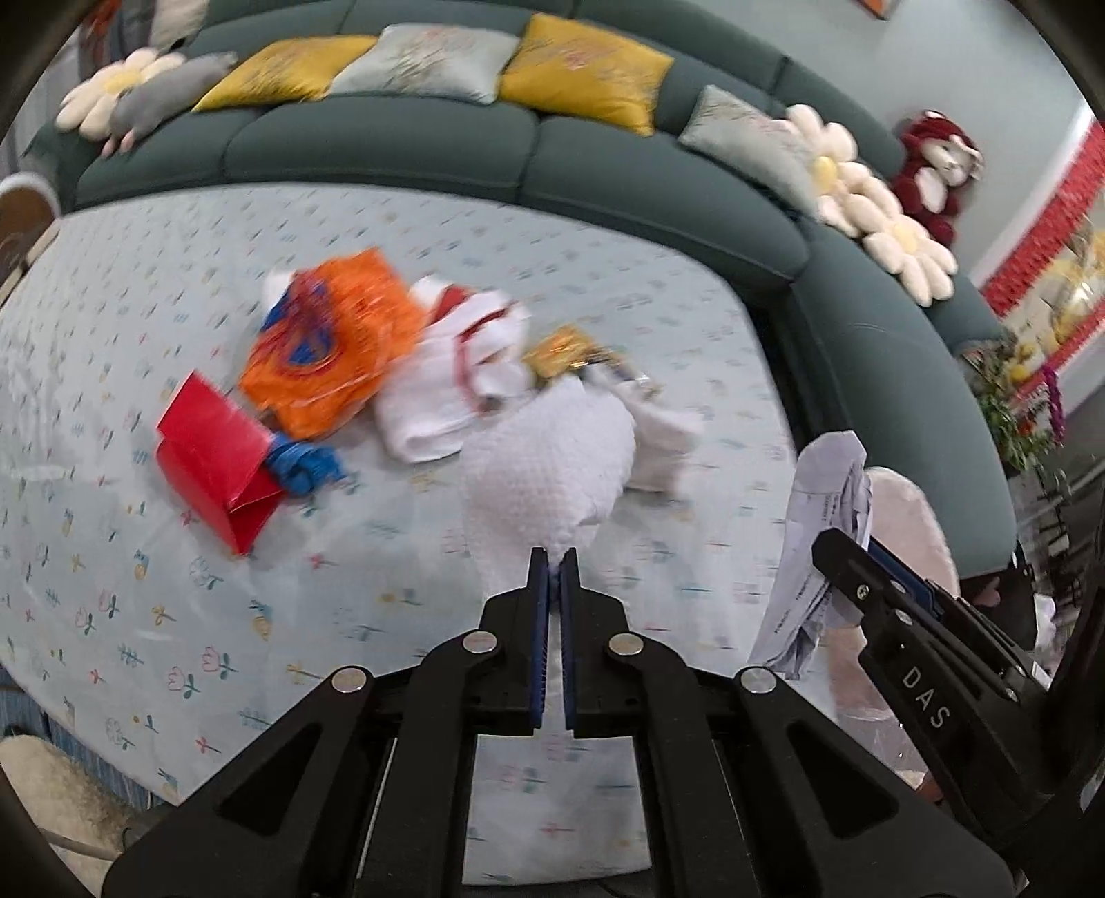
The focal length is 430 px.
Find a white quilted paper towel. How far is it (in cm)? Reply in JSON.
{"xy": [546, 475], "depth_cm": 13.8}
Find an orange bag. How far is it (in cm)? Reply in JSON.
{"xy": [347, 316], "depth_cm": 20.4}
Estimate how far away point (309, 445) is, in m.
0.206
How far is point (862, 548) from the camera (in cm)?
12.9
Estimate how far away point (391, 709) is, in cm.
6.6
